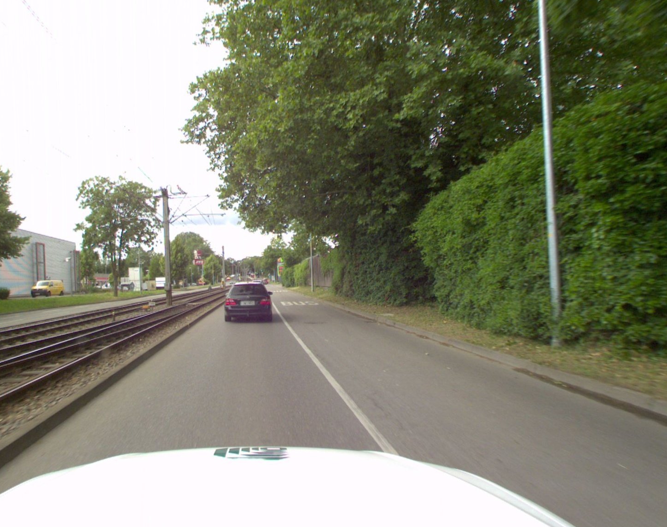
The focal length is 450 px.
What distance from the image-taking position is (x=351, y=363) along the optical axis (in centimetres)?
821

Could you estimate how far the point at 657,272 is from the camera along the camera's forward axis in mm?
7521

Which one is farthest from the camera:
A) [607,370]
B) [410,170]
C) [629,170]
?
[410,170]

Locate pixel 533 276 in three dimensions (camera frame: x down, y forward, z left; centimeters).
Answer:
(27, 960, -369)

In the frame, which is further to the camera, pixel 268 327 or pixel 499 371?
pixel 268 327

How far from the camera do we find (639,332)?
24.4 feet

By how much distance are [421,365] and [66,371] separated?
6049 mm

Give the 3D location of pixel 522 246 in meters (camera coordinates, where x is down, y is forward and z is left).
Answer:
(-0.32, 9.87, -3.60)

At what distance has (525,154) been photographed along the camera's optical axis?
9.76 meters

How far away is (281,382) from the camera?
6.52 metres

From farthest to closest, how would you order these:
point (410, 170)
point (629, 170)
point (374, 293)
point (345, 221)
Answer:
point (345, 221), point (374, 293), point (410, 170), point (629, 170)

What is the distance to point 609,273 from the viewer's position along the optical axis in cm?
782

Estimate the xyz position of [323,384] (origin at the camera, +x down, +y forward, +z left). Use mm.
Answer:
(1762, 6609, 210)

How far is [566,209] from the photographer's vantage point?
8.84 metres

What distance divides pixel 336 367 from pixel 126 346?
5.29 m

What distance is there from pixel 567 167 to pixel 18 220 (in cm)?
3887

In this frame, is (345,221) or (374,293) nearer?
(374,293)

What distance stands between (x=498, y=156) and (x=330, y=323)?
290 inches

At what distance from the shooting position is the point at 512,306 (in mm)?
9206

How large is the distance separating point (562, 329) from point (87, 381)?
25.9ft

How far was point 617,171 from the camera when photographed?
774cm

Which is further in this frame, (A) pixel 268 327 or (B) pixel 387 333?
(A) pixel 268 327

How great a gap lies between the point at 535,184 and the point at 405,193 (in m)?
6.35
